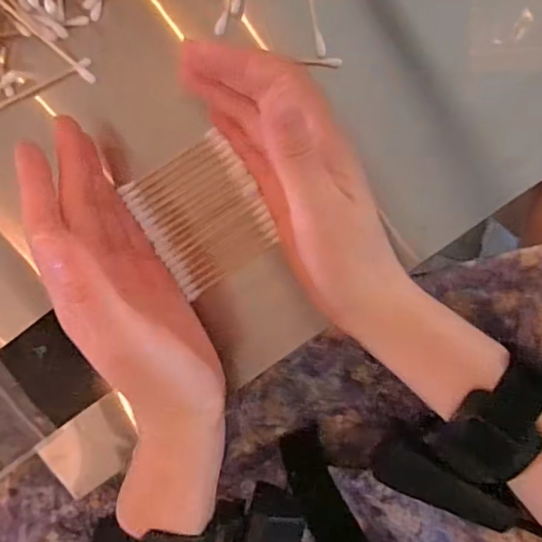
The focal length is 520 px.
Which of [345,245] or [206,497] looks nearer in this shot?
[345,245]

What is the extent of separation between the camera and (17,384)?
12.65 inches

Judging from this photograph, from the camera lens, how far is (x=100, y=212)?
0.875ft

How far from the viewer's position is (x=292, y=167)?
0.201m

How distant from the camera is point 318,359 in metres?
0.364

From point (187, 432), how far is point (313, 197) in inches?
4.86

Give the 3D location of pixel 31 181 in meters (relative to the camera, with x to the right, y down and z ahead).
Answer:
(-0.115, -0.044, 0.247)

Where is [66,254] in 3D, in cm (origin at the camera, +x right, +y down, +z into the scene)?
(-8.0, -0.7, 20.4)

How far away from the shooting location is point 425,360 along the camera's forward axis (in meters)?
0.239

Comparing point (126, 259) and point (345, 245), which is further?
point (126, 259)

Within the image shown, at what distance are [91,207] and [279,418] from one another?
0.696ft

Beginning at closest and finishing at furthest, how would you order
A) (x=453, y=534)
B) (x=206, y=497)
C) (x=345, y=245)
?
(x=345, y=245), (x=206, y=497), (x=453, y=534)

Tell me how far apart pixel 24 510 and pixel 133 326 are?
0.748 feet

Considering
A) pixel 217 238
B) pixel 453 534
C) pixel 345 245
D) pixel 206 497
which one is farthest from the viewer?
pixel 453 534

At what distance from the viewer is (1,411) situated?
0.323 metres

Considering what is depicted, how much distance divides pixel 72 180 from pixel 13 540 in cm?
25.4

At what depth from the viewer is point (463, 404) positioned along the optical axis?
237 mm

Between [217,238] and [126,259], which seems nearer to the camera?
[126,259]

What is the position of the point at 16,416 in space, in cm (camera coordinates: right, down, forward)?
(-15.5, 8.7, 32.4)

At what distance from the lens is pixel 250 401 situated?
14.92 inches

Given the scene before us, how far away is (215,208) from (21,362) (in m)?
0.152

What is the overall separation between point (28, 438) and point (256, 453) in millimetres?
157

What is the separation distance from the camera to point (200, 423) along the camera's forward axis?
244mm
